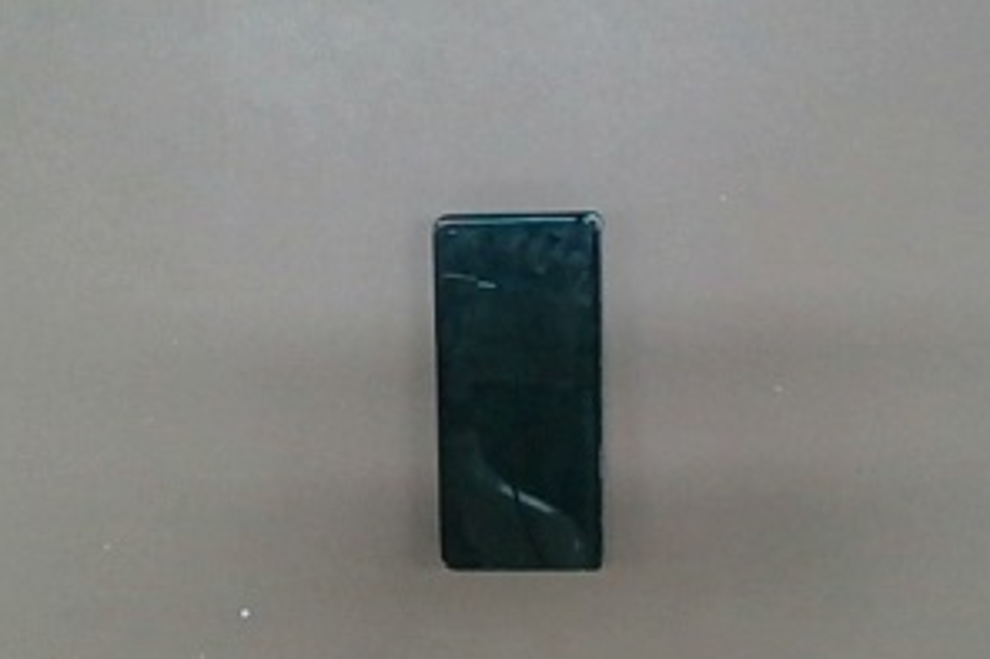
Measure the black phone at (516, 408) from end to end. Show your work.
True size ≈ 15.5 cm
Opposite edges: (516, 215), (516, 570)
Apparent size = 570 - 215 = 355 px
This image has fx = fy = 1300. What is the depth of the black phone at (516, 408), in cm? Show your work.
Depth = focal length × true size / apparent size = 1300 × 15.5 / 355 = 56.8 cm
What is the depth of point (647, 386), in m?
0.569
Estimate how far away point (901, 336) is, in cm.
56.2
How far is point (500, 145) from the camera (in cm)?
55.8
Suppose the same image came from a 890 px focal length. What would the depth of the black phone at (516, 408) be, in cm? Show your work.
Depth = focal length × true size / apparent size = 890 × 15.5 / 355 = 38.9 cm
